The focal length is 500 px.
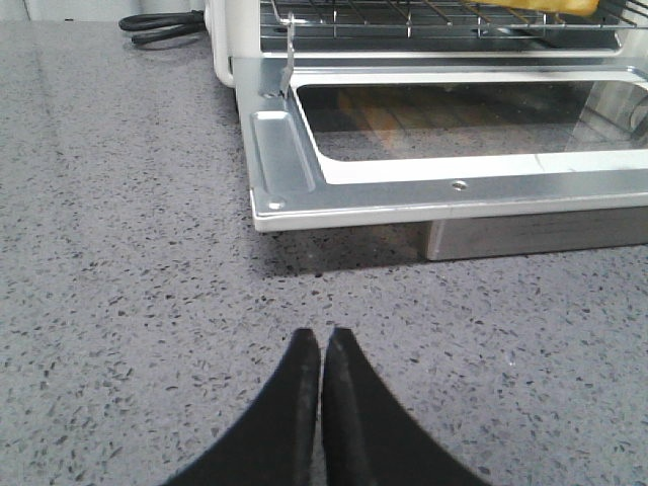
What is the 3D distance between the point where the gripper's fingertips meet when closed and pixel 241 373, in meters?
0.06

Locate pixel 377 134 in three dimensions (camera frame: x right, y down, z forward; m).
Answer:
(0.032, -0.054, 0.305)

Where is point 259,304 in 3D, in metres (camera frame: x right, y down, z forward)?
(-0.025, 0.031, 0.189)

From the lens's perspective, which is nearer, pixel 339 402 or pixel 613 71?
pixel 339 402

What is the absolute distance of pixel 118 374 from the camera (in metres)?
0.16

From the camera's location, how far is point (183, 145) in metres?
0.29

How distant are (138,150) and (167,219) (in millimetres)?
77

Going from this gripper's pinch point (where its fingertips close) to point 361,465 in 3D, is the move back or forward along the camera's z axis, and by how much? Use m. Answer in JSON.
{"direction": "back", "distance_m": 0.052}

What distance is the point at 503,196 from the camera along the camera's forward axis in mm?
194

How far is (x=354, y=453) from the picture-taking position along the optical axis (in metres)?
0.07

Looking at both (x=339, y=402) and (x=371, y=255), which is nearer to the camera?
(x=339, y=402)

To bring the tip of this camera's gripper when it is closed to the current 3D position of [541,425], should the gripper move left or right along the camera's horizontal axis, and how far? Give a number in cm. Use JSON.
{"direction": "right", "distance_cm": 6.5}

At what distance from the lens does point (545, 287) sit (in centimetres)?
19.8

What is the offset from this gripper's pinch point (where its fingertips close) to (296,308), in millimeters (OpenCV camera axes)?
(-10, -1, 71)

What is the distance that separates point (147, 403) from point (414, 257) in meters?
0.12

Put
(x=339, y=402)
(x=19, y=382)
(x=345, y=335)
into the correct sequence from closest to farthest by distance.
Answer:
(x=339, y=402)
(x=345, y=335)
(x=19, y=382)

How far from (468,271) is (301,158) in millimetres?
84

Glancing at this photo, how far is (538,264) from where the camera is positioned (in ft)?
0.69

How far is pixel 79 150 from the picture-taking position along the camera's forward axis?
0.29 metres

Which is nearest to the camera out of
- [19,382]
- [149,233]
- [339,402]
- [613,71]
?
[339,402]

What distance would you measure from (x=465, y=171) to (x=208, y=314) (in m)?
0.12

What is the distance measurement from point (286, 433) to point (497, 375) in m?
0.11

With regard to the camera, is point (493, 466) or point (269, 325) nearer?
point (493, 466)

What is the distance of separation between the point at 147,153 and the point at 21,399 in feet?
0.53

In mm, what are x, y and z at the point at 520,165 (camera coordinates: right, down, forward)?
(84, -25, 215)

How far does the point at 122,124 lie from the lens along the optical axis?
318 millimetres

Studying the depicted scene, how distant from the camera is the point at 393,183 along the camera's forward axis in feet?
0.65
